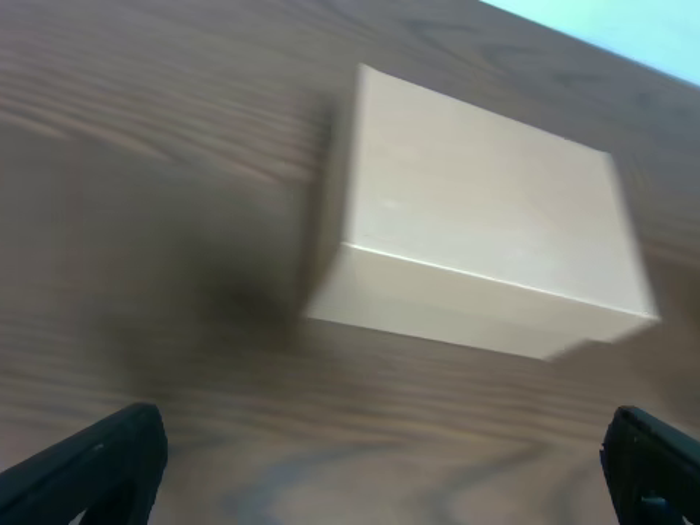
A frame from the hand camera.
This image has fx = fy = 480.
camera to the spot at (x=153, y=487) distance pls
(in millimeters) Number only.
100
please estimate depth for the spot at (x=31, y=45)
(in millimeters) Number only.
344
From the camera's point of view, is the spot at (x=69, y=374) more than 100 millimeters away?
yes
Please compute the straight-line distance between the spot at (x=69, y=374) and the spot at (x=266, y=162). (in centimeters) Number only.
18.9
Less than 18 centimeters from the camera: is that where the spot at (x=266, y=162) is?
no
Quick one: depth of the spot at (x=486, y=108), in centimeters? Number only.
48.2
